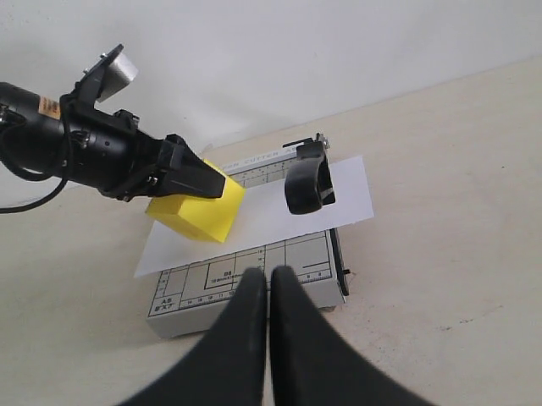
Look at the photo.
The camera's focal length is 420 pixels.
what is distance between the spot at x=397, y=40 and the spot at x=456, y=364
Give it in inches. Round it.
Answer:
17 in
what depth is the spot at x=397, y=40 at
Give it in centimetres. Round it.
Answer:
58 cm
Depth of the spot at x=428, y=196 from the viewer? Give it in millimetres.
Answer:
436 mm
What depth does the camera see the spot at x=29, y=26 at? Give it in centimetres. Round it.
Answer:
58 cm
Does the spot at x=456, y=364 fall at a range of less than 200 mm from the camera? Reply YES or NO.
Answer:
NO
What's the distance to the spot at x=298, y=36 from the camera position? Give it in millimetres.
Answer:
577 mm
